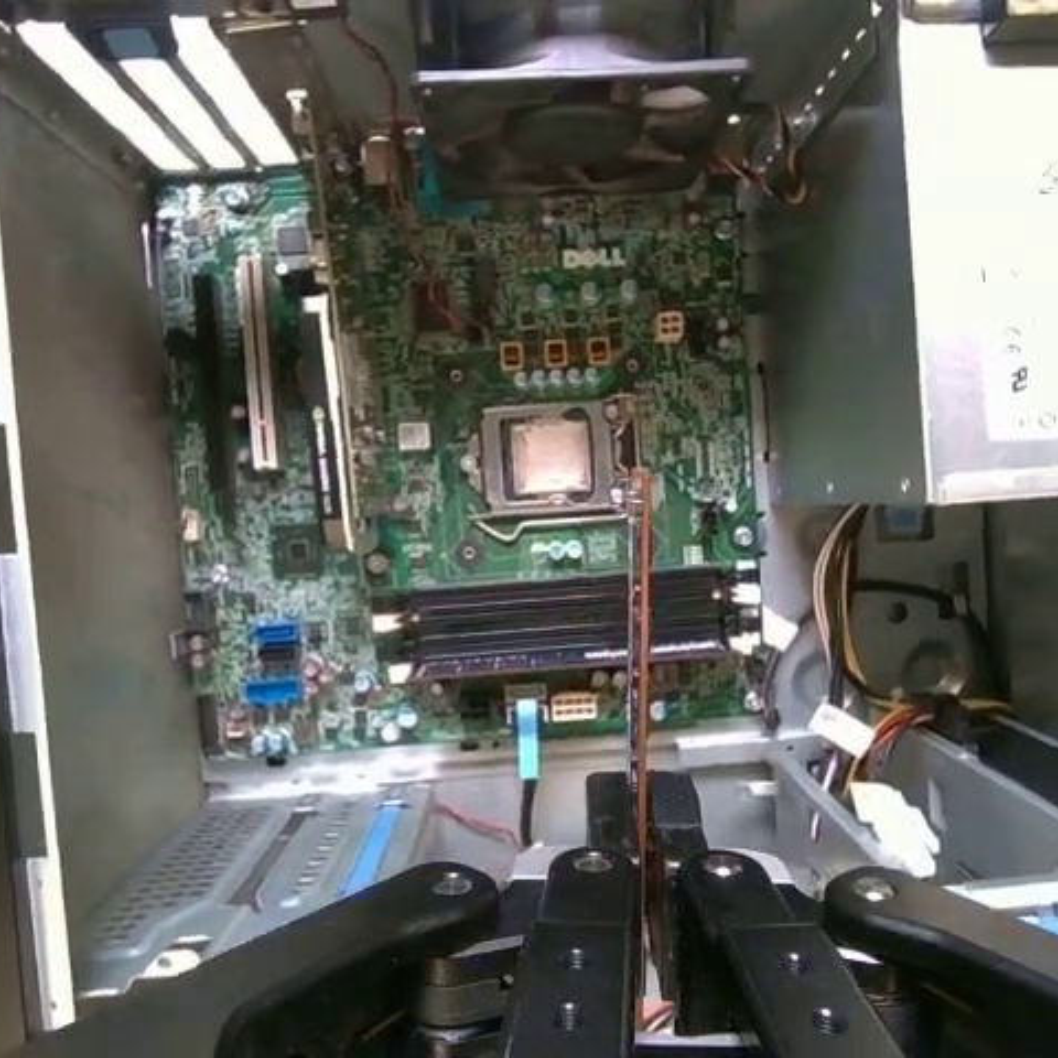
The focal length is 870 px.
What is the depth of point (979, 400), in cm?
23.7
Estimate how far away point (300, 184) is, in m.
0.365
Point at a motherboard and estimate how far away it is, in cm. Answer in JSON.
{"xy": [422, 386], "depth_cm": 37.1}
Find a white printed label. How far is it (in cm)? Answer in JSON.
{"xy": [847, 732], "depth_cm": 35.8}
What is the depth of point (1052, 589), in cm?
34.2
